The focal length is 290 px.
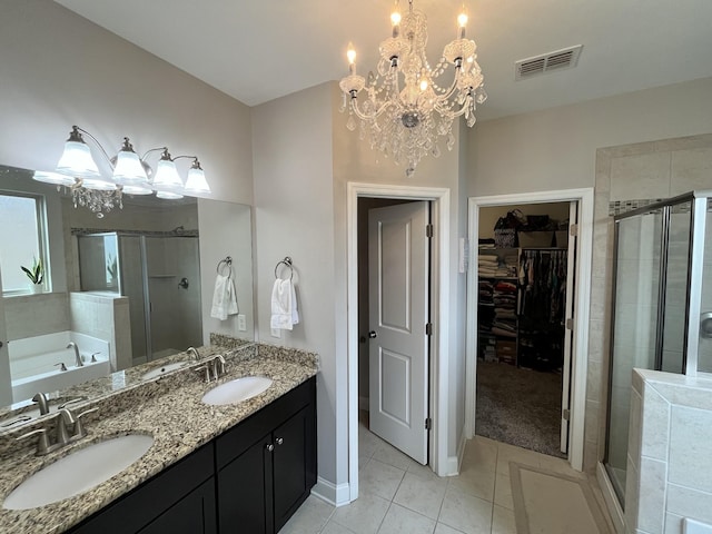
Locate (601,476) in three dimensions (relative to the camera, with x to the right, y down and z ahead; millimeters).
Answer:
(1742, 1489, 2092)

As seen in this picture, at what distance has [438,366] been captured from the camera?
7.11 feet

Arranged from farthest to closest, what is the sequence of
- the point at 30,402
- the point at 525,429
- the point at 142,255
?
the point at 525,429 → the point at 142,255 → the point at 30,402

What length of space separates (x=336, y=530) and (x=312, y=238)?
1.79 metres

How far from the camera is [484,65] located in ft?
5.61

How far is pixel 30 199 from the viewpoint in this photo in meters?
1.22

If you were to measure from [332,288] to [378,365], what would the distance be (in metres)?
1.14

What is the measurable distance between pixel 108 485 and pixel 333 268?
4.35 ft

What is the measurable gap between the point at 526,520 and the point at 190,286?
257 cm

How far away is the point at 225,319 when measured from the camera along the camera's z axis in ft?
6.81

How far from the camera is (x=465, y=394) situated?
8.52 feet

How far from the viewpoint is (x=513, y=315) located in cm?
421

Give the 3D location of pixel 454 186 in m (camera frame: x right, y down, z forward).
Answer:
(0.70, -0.58, 2.11)

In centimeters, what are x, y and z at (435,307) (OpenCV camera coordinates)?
(59, 30, 217)

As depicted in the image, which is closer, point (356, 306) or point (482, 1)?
point (482, 1)

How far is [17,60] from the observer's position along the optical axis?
1161mm

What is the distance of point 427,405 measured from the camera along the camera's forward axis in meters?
2.29

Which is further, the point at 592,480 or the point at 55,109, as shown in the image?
the point at 592,480

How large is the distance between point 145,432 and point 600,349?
2.87 meters

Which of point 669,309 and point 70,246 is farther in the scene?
point 669,309

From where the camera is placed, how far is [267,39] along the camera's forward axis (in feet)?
4.92

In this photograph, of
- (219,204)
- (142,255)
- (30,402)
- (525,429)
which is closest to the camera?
(30,402)

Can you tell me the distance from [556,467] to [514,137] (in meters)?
2.60
